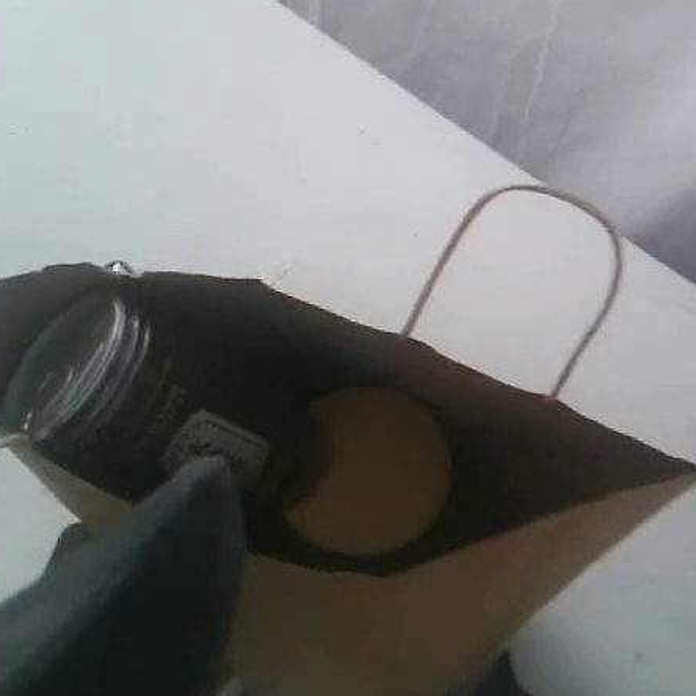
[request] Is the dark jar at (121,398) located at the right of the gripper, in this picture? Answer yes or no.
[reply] no
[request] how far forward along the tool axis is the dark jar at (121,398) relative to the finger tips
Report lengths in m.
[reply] 0.170 m
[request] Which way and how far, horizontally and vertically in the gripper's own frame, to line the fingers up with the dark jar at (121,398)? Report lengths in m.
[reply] left by 0.129 m, down by 0.066 m
